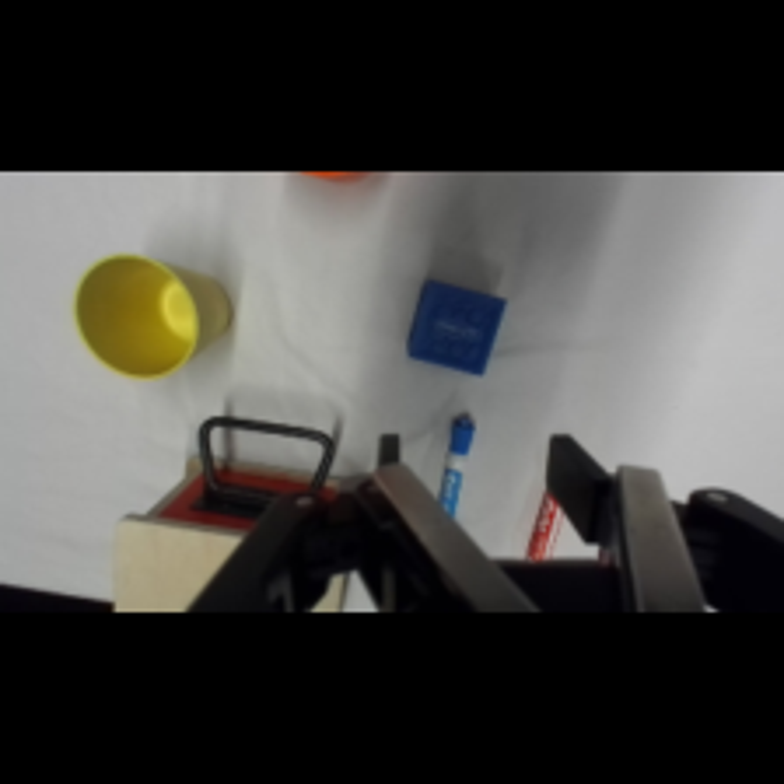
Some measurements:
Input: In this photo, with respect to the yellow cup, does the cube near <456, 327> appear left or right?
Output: right
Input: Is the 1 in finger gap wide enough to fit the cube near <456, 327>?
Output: no
